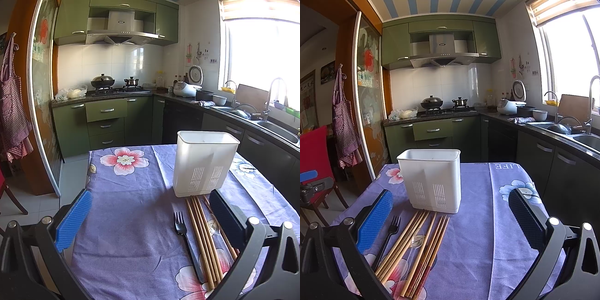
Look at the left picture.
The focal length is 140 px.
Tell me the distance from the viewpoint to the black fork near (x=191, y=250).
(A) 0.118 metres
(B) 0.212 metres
(B) 0.212 metres
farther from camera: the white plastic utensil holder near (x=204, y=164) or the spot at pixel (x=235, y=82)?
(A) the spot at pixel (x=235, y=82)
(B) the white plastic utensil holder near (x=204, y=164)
(A) the spot at pixel (x=235, y=82)
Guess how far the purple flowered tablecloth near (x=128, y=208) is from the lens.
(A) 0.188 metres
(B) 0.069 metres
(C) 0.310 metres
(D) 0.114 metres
(C) 0.310 metres
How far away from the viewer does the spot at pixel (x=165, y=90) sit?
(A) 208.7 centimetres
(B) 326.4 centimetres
(A) 208.7 centimetres
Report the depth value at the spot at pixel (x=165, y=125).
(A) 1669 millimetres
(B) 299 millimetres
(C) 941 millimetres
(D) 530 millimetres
(A) 1669 millimetres
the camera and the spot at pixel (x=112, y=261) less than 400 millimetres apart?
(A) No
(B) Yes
(B) Yes
